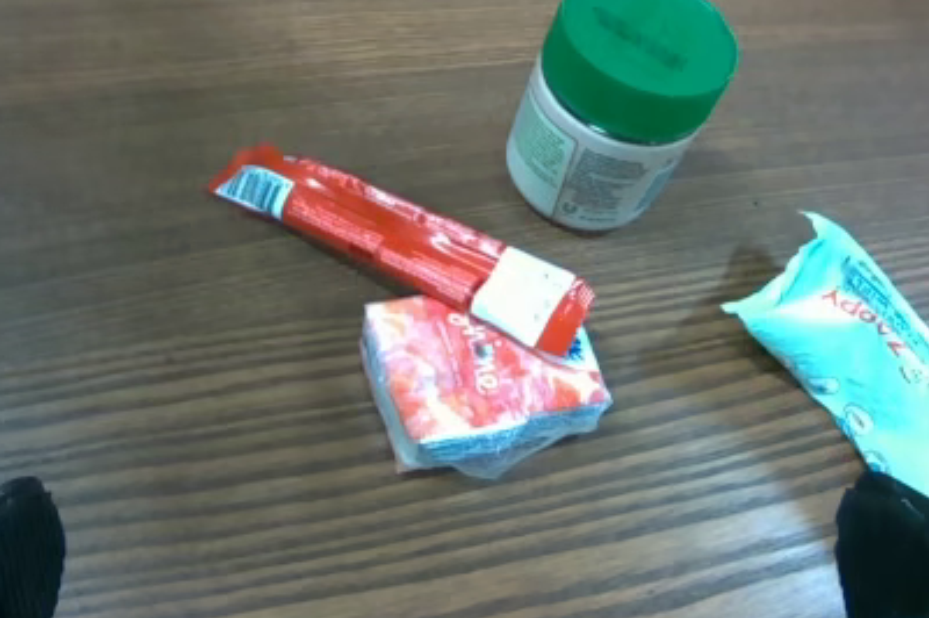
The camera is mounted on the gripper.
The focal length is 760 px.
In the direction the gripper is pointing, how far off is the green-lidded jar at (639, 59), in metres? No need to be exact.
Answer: 0.19 metres ahead.
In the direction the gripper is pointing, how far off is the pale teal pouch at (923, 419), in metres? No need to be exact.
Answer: 0.15 metres ahead.
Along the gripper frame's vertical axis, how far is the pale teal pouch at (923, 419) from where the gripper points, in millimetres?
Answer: In the gripper frame, the vertical correction needed to align with the pale teal pouch at (923, 419) is 102 millimetres down.
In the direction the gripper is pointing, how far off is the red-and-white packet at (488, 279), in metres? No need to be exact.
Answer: 0.15 metres ahead.
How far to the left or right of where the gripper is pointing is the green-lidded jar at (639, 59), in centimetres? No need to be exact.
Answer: 6 centimetres right or so.
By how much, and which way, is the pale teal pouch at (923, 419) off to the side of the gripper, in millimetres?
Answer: 170 millimetres right to line up with the pale teal pouch at (923, 419).
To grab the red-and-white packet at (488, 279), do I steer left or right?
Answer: Right for the red-and-white packet at (488, 279).
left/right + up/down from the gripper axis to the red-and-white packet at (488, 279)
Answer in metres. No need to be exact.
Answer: The in-plane displacement from the gripper axis to the red-and-white packet at (488, 279) amounts to 0.01 metres right and 0.05 metres down.
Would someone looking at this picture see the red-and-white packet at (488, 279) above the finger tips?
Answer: Yes.
